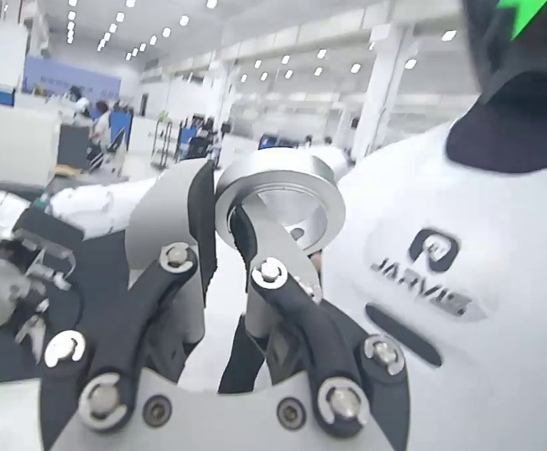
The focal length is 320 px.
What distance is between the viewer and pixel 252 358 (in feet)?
4.409

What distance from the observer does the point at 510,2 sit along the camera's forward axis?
0.244 m

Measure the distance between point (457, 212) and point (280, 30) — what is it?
830.7 cm

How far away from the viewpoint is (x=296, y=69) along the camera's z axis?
734.0cm

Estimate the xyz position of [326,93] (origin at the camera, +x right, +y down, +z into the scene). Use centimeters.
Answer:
(122.6, -301.4, 719.6)

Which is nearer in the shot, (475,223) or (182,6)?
(475,223)

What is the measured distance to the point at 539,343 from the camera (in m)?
0.212

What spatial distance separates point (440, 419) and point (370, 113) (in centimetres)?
675.5

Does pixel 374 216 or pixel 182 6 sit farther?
pixel 182 6

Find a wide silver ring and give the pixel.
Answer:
[288,168]

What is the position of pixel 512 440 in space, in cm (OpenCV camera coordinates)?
(15.6, 14.0, 22.8)

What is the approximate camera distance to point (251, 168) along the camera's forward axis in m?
0.118

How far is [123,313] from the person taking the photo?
0.075 meters

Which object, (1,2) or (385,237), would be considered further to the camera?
(1,2)

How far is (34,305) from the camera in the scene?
0.331m

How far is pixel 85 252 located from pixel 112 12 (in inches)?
312.35

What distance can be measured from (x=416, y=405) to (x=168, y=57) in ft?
28.017

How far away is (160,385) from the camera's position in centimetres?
6.5
